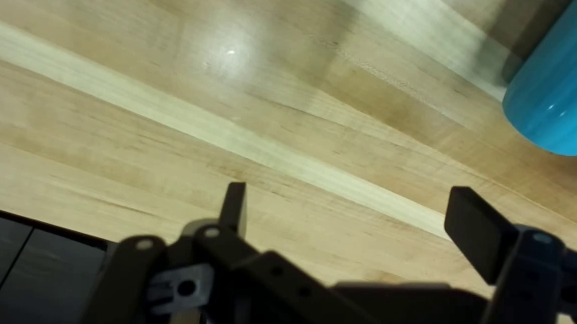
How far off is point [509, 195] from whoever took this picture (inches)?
12.2
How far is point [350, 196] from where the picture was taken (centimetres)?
31.1
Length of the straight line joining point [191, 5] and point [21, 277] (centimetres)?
256.9
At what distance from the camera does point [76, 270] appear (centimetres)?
231.2
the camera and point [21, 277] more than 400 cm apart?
nope
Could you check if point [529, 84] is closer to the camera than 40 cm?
yep
